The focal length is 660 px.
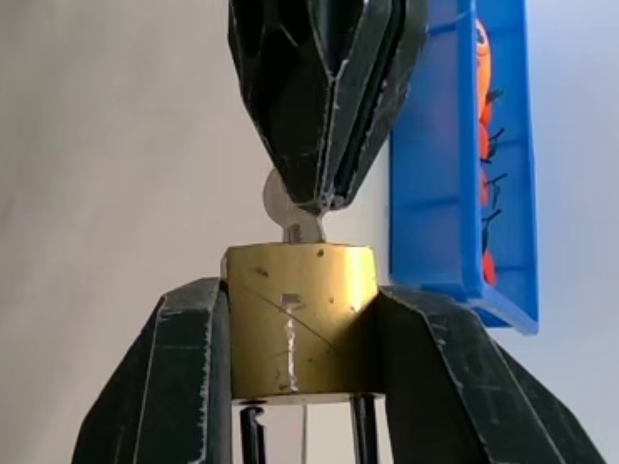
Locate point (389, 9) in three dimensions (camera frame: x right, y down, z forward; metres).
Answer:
(0.012, -0.034, 0.105)

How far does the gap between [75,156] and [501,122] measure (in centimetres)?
54.3

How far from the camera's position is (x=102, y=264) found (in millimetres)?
203

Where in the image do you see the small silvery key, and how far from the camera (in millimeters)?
(291,206), 109 millimeters

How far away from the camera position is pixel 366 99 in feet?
0.352

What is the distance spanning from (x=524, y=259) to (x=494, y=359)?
572 millimetres

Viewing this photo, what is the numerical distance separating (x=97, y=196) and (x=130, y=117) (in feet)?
0.114

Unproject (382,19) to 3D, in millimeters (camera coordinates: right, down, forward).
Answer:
(11, -32, 104)

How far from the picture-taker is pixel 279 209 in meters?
0.111

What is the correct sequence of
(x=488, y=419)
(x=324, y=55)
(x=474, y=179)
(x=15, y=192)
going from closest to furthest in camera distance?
(x=488, y=419)
(x=324, y=55)
(x=15, y=192)
(x=474, y=179)

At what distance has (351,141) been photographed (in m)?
0.107

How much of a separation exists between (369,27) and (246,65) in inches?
0.84

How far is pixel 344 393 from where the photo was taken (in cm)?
9.7

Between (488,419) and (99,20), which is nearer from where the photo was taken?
(488,419)

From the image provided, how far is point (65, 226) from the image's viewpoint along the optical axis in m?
0.191

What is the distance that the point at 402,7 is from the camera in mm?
108

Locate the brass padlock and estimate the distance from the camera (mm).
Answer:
(301,314), 98 mm

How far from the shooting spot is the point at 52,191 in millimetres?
188

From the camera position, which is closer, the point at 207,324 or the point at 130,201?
the point at 207,324
